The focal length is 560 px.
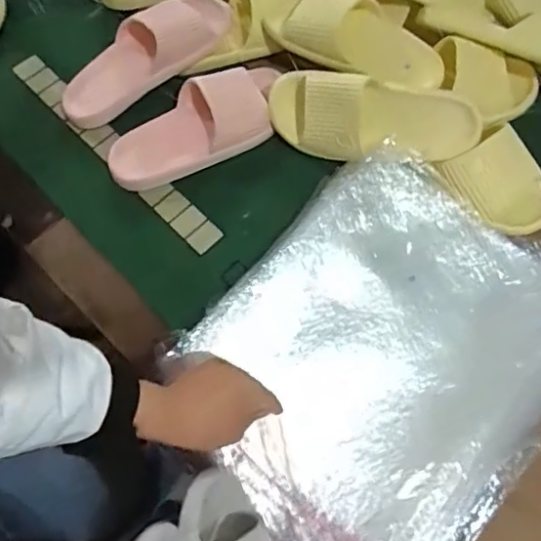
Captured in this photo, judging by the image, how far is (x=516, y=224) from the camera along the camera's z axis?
0.676 m

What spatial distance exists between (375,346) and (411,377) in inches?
1.97

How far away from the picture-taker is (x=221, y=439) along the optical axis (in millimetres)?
483

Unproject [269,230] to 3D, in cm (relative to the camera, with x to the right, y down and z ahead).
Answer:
(-0.2, -4.8, 67.9)

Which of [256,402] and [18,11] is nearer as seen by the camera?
[256,402]

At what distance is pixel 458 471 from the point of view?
56.7cm

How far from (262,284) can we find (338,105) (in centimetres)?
23.8

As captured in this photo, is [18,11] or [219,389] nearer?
[219,389]

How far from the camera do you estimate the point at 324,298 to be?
0.623 metres

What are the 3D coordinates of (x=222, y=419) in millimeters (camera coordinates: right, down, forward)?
(-41, 126, 481)

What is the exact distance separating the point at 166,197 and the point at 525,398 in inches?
18.46

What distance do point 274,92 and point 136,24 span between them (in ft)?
0.674

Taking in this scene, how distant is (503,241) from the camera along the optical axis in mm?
652

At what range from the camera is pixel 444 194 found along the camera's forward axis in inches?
25.75

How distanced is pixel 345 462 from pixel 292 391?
3.49 inches

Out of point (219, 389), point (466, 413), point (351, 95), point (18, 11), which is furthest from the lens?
point (18, 11)

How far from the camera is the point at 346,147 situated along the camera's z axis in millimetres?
696

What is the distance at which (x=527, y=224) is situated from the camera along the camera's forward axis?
67.6cm

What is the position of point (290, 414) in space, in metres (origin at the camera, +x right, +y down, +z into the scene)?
(0.021, 0.150, 0.594)

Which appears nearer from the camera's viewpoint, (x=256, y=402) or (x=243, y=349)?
(x=256, y=402)

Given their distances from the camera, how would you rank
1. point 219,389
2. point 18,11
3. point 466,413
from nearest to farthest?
1. point 219,389
2. point 466,413
3. point 18,11

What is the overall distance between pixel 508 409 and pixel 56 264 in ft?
1.742

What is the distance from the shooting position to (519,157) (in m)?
0.666
